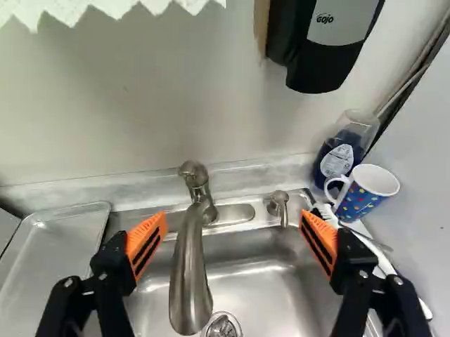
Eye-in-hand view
### need width of the blue patterned cup seen at (x=370, y=184)
1. 0.095 m 2. 0.135 m
1

